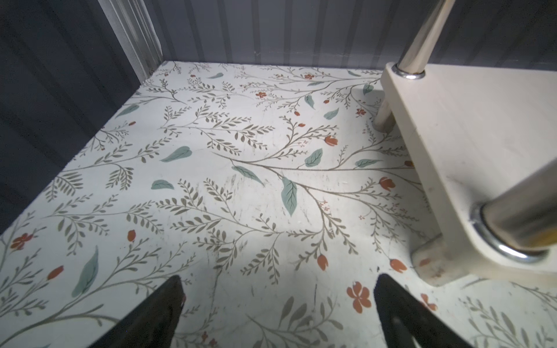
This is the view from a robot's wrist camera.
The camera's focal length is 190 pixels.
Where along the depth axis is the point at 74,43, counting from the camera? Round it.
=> 10 in
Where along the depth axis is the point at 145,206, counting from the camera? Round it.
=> 7 in
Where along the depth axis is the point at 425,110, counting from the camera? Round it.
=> 6 in
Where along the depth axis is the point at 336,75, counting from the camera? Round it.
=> 13 in
